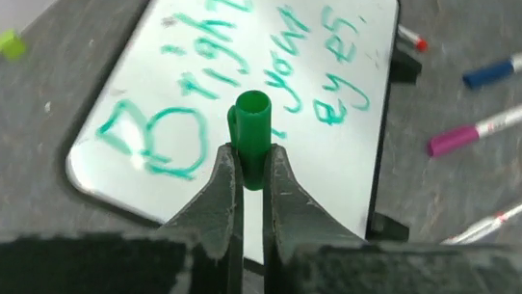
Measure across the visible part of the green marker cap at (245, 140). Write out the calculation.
Actual span ≈ 1.3 cm
Edge pixels: (231, 140), (271, 140)
Span in the image = 271 − 231 = 40 px
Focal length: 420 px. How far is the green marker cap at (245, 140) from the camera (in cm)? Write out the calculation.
Depth = focal length × actual span / span in the image = 420 × 1.3 / 40 = 13.7 cm
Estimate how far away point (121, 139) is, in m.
0.220
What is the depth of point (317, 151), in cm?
29.4
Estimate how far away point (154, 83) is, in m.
0.240
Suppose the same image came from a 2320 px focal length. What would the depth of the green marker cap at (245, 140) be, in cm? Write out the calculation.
Depth = focal length × actual span / span in the image = 2320 × 1.3 / 40 = 75.4 cm
